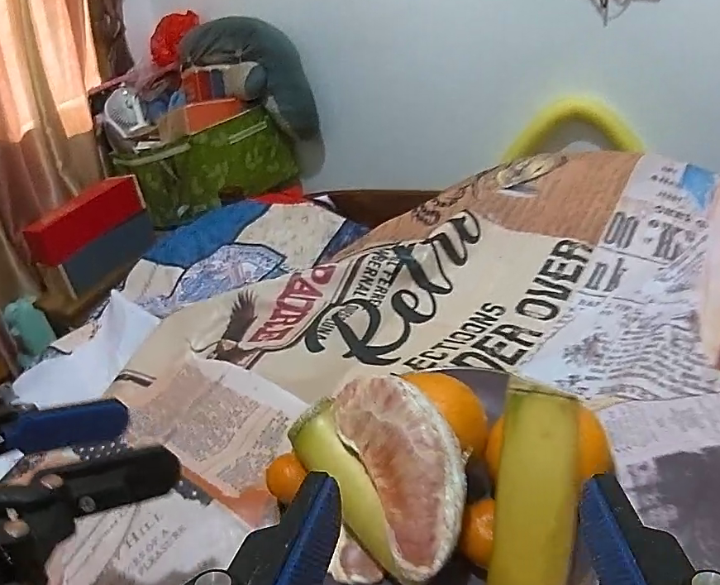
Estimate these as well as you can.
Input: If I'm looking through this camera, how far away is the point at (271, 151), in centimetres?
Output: 173.9
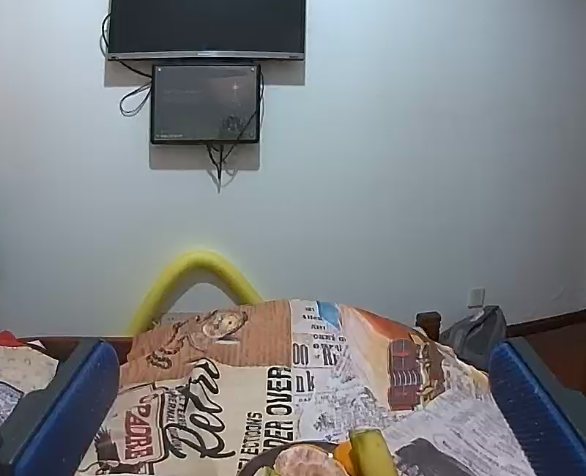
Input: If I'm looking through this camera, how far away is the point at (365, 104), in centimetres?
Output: 172.0
